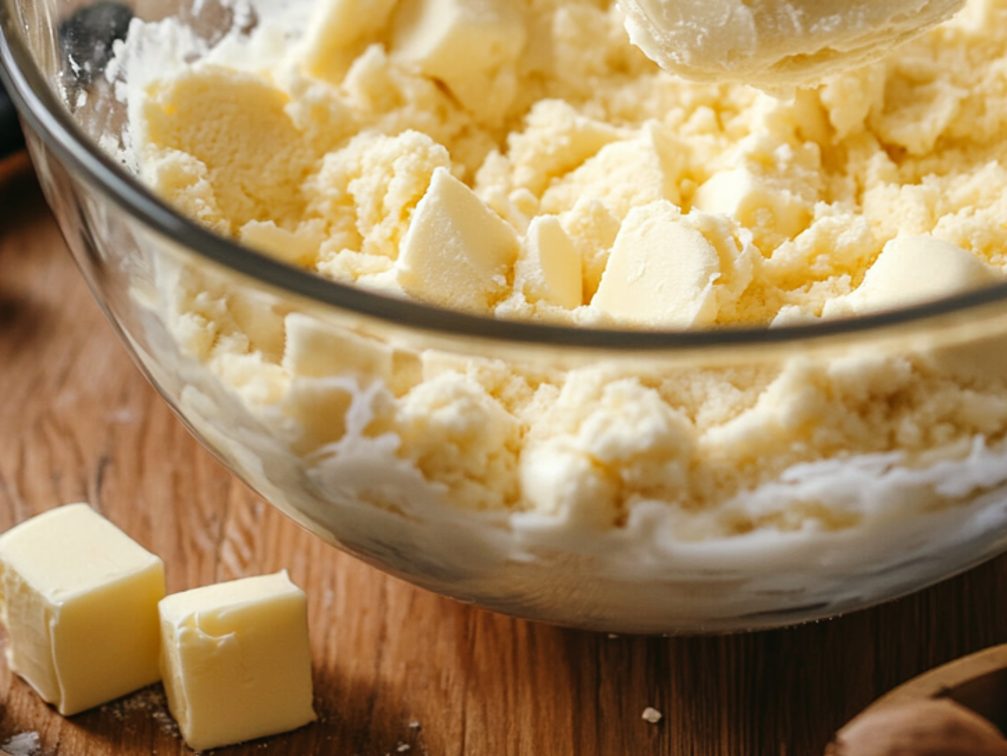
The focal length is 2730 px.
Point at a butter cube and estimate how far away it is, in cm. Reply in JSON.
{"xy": [235, 660], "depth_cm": 41.4}
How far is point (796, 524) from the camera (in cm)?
39.3
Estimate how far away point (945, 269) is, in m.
0.412
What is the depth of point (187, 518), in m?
0.462
